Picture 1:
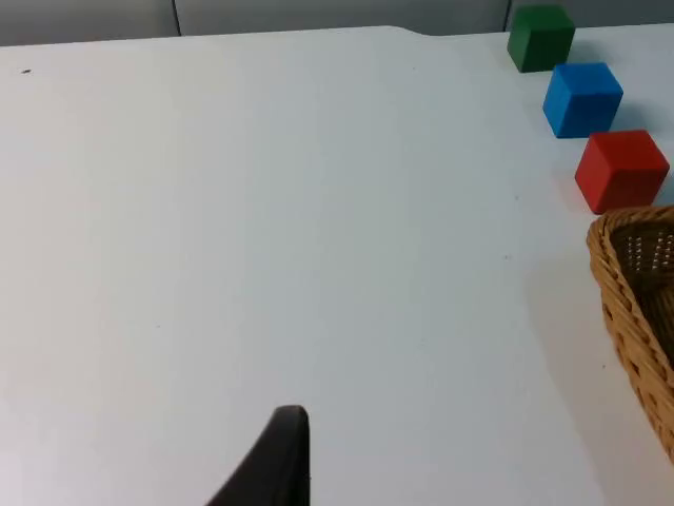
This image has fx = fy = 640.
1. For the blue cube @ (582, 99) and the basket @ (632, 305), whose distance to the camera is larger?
The blue cube, by depth.
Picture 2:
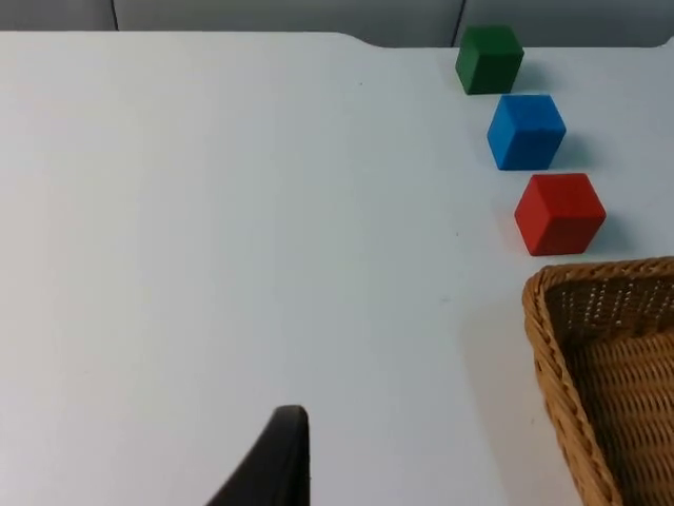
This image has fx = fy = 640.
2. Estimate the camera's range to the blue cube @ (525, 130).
It's about 587 millimeters away.
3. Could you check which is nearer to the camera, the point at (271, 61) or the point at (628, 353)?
The point at (628, 353) is closer to the camera.
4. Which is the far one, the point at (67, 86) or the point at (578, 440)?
The farther one is the point at (67, 86).
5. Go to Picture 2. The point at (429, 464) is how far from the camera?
439 millimeters or so.
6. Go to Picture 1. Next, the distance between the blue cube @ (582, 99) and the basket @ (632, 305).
250 millimeters or so.
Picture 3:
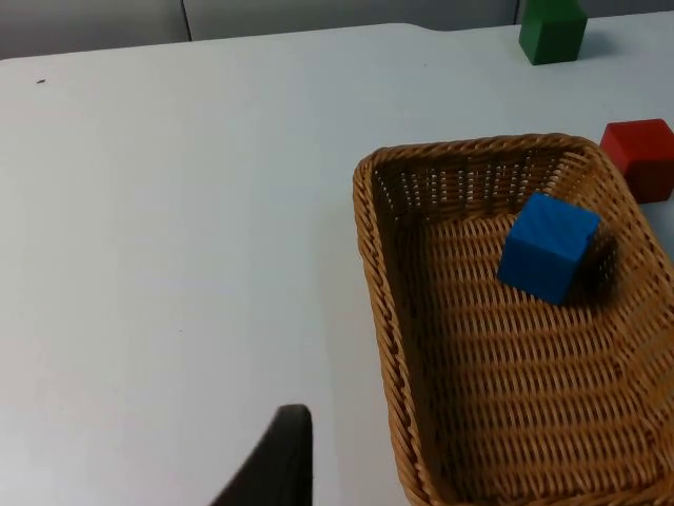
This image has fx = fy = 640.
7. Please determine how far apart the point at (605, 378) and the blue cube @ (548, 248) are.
Close to 94 millimeters.
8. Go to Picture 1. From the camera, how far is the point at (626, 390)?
Around 443 millimeters.
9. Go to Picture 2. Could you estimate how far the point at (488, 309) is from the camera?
It's 522 millimeters away.
